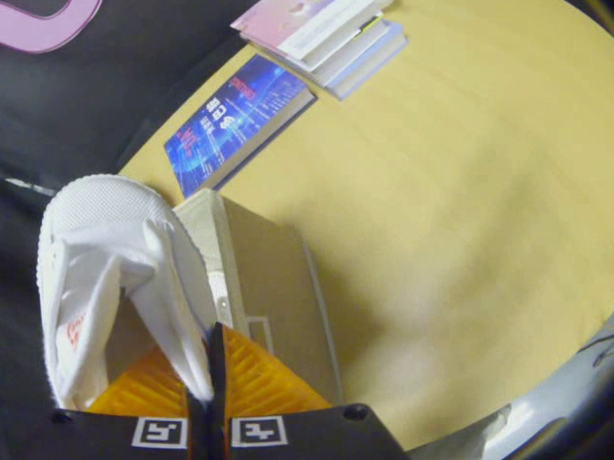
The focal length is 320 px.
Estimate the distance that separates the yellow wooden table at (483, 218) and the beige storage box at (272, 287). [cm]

22.5 centimetres.

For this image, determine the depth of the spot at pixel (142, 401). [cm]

7.9 centimetres.

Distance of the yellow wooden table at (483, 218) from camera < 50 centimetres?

Yes.

